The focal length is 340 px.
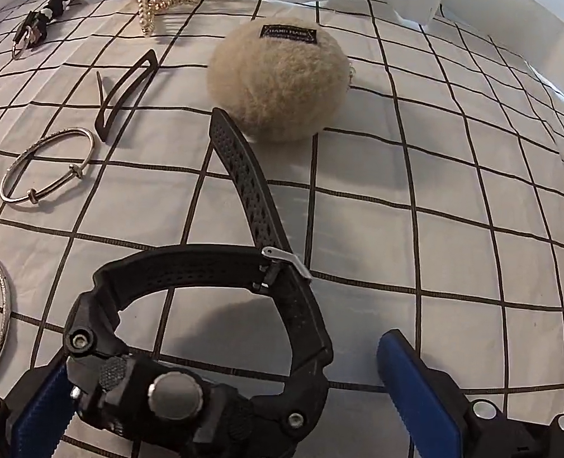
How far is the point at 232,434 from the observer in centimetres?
6.6

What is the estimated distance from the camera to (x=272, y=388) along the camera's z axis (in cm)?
10.2

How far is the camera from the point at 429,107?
184 mm

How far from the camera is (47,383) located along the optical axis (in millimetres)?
67

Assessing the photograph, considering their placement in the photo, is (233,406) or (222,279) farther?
(222,279)

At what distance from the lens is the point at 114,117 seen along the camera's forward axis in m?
0.152

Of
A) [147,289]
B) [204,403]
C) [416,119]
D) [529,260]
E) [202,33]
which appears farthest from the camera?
[202,33]

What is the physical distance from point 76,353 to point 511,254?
17.8 cm

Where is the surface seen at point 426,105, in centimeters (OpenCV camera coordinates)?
(8.8, -7.3, 18.4)

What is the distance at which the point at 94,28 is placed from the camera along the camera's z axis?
200mm

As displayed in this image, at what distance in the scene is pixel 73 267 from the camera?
11.3cm

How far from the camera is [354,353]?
4.36 inches

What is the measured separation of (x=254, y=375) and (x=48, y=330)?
0.076 m

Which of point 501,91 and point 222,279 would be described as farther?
point 501,91

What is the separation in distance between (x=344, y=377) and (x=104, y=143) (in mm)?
143

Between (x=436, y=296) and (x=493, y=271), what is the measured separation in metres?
0.037

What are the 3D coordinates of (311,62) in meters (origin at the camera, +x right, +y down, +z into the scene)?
(0.013, -0.066, 0.125)

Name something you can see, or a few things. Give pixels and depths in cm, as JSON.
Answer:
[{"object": "beige fluffy ball", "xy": [280, 81], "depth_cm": 12.2}, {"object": "black wristwatch", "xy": [204, 363], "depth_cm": 10.3}, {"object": "brown hair clip", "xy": [126, 92], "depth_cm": 15.9}]
